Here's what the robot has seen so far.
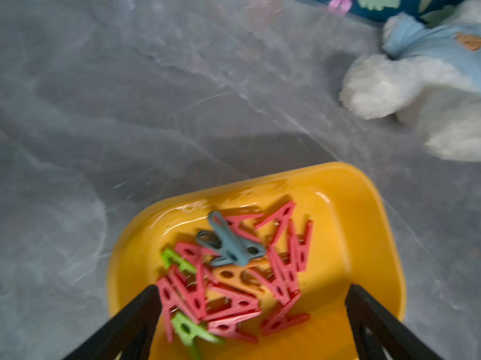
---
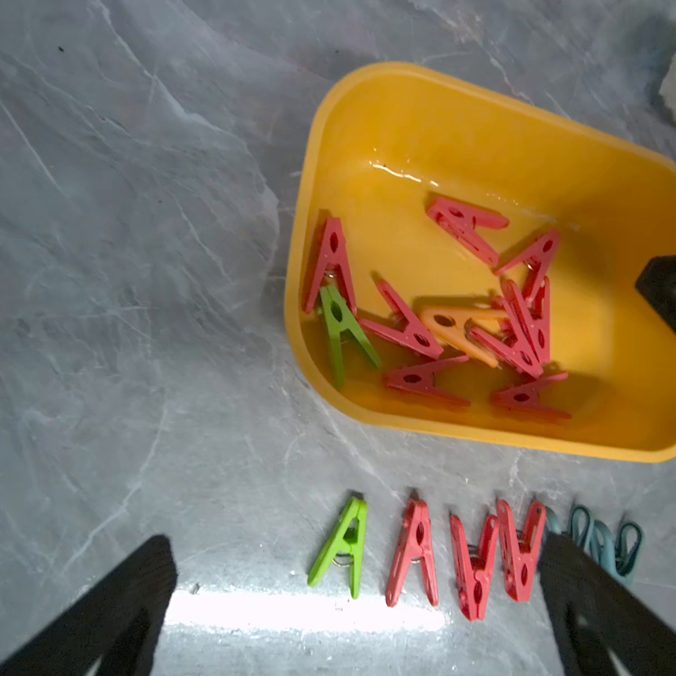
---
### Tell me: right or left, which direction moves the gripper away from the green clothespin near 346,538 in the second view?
Right.

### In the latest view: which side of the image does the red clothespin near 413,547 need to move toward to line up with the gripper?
Left.

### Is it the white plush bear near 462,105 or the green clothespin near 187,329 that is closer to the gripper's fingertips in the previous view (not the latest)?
The green clothespin.

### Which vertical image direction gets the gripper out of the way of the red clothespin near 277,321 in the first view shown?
Up.

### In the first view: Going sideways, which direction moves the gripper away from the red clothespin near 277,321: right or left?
Left.

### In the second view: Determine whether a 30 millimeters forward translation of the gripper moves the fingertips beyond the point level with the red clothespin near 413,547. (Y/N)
N.

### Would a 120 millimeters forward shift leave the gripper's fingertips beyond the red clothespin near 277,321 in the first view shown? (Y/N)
Y.

